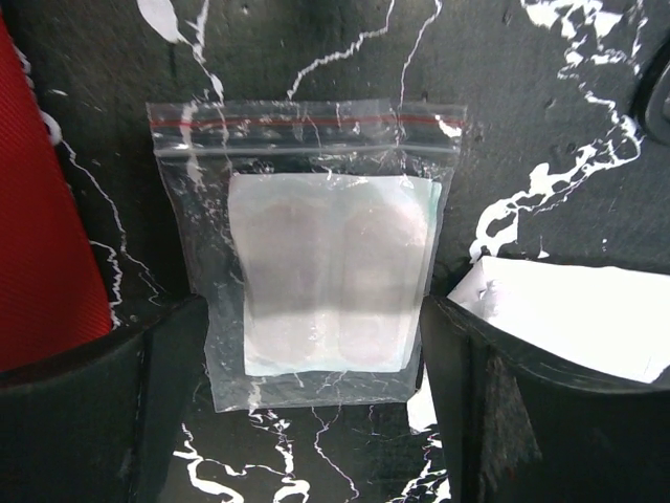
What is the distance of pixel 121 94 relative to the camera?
0.12m

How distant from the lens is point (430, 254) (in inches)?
5.68

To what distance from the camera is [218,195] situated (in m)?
0.13

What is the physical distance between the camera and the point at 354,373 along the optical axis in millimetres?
181

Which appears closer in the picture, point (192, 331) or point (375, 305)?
point (192, 331)

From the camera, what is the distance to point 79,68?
0.11 m

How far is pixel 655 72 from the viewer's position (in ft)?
0.38

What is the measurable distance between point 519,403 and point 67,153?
0.14 m

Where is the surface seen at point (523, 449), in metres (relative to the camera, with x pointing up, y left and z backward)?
(-0.033, -0.032, -0.069)

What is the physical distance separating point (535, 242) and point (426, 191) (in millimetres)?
49

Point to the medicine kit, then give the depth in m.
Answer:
[42,210], 0.107 m

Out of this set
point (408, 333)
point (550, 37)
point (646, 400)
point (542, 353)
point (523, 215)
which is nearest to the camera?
point (646, 400)

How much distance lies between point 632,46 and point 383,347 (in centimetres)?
12.7

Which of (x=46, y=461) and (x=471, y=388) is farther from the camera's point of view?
(x=471, y=388)

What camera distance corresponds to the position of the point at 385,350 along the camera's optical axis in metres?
0.17

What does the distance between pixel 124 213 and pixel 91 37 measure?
0.05 metres

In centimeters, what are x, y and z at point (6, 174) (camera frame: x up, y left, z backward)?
(1.9, 7.6, -9.4)

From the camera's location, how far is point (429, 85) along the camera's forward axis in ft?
0.39
